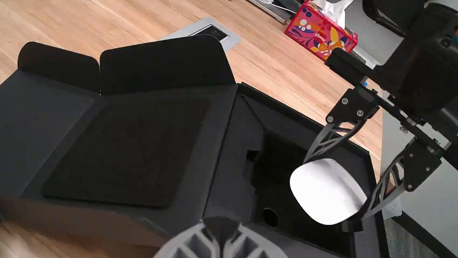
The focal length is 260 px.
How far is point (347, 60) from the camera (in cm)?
19.7
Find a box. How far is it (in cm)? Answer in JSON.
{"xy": [311, 29], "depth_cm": 85.7}
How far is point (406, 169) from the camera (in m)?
0.186
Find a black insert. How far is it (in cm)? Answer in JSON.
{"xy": [129, 159], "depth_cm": 25.5}
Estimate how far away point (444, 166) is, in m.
1.378
